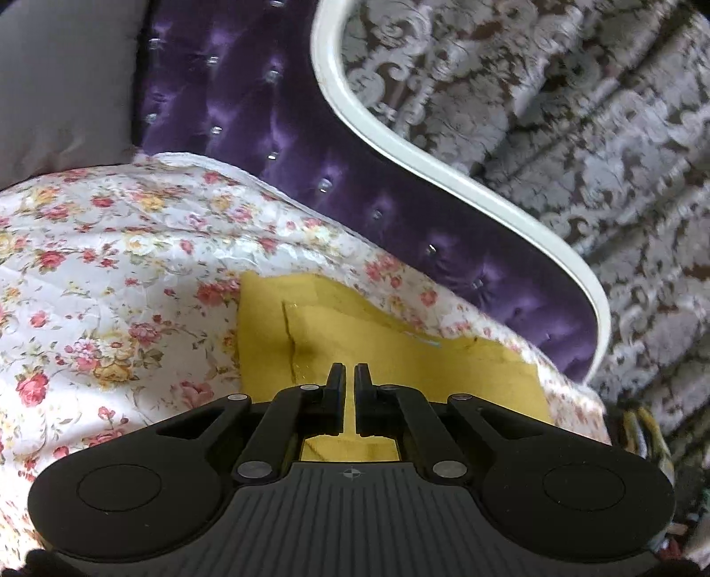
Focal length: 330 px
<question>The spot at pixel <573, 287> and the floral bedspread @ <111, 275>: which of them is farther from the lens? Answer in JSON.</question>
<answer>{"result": "spot at pixel <573, 287>"}</answer>
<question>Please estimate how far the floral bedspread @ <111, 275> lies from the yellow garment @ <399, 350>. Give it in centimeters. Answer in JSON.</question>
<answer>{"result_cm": 27.4}</answer>
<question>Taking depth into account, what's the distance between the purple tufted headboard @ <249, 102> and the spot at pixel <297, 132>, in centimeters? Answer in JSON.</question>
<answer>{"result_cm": 8.8}</answer>
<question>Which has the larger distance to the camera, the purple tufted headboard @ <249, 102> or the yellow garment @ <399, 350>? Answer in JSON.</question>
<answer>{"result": "purple tufted headboard"}</answer>
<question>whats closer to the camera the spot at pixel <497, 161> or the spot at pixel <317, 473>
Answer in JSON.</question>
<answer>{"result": "spot at pixel <317, 473>"}</answer>
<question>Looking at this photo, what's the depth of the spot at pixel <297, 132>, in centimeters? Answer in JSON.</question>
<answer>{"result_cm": 44.0}</answer>
